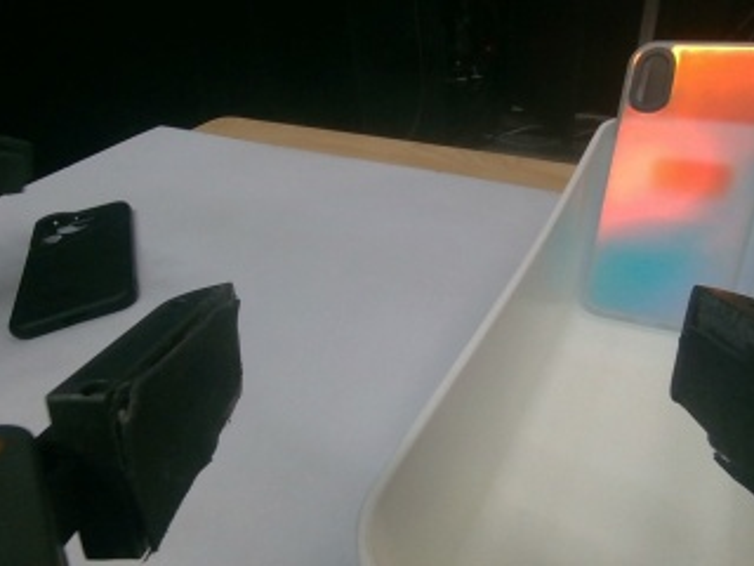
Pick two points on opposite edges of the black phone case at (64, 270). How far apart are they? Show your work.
True span: about 8.0 cm
Opposite edges: (22, 279), (135, 257)
Apparent span = sqrt((135 - 22)^2 + (279 - 257)^2) = 115 px
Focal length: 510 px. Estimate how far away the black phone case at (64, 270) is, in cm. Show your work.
Depth = focal length * true span / apparent span = 510 * 8.0 / 115 = 35.5 cm
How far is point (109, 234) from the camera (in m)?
0.41
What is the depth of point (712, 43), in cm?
25.4
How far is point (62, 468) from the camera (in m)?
0.06
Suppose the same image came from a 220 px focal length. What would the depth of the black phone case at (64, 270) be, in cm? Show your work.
Depth = focal length * true span / apparent span = 220 * 8.0 / 115 = 15.3 cm
